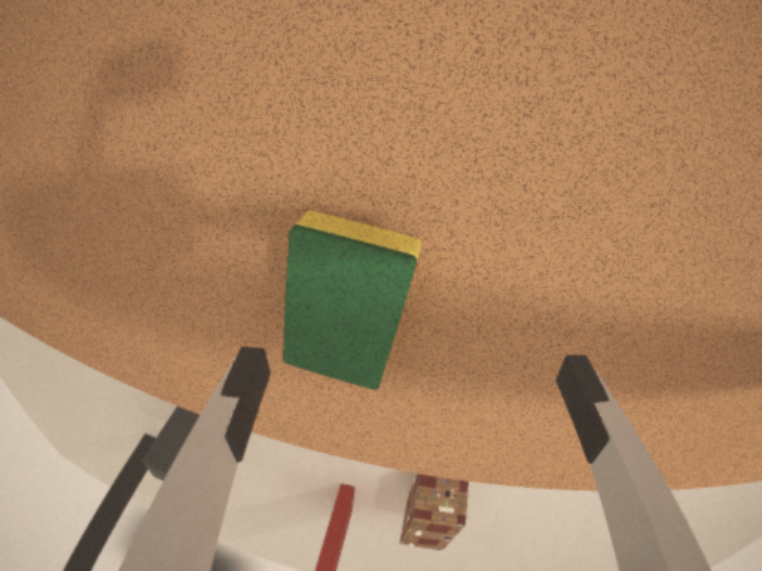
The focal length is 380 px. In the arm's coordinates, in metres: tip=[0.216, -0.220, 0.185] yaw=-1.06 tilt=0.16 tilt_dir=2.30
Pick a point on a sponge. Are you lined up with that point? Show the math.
Sponge: pixel (344, 296)
Going straight down, the gripper lands at: (439, 224)
Error right in the picture ≈ -0.043 m
Error up in the picture ≈ -0.034 m
Picture right, in the arm's axes = (cos(yaw), sin(yaw)) = (cos(-1.06), sin(-1.06)) = (0.489, -0.872)
Picture up, in the arm's axes = (-sin(yaw), cos(yaw)) = (0.872, 0.489)
Move = error right × picture right + error up × picture up = -0.043 × (0.489, -0.872) + (-0.034) × (0.872, 0.489) = (-0.051, 0.021) m
New position = tip + move = (0.216, -0.220) + (-0.051, 0.021) = (0.165, -0.199) m
Length of the move = √((-0.051)² + 0.021²) = 0.055 m
Lined up (within 0.02 m)? 0.055 ≥ 0.02, so no
